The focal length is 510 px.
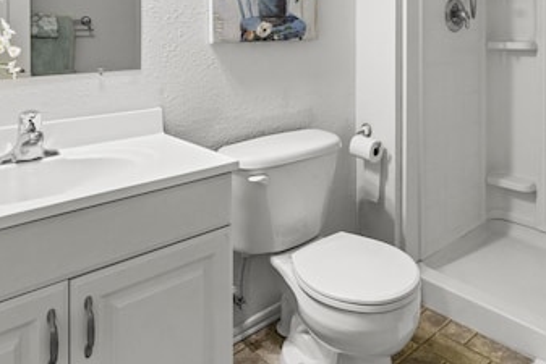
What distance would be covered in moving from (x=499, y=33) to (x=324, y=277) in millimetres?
1762

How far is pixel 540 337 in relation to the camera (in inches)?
71.2

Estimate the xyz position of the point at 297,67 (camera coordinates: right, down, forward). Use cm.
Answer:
(10, -47, 205)

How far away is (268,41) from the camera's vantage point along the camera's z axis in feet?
6.30

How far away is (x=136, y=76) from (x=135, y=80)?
1 cm

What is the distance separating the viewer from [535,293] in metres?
2.12

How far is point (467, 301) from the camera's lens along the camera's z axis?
6.71 feet

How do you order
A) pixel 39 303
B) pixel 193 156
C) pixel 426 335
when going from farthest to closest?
pixel 426 335, pixel 193 156, pixel 39 303

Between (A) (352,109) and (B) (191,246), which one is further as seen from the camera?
(A) (352,109)

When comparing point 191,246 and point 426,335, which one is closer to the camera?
point 191,246

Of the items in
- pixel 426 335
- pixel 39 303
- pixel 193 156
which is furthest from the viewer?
pixel 426 335

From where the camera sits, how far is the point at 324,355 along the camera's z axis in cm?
184

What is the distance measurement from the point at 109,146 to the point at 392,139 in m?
1.15

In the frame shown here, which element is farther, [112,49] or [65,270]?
[112,49]

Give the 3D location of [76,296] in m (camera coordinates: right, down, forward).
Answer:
(-0.40, 0.23, 1.20)

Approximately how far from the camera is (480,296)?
6.70ft

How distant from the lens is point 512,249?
2516mm

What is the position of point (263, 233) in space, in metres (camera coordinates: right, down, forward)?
(-0.02, 0.17, 1.80)

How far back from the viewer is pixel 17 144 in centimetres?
146

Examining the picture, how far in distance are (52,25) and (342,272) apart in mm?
1111

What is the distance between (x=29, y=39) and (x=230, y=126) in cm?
69

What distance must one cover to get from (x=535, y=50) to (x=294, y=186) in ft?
5.15

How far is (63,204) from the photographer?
3.66 feet
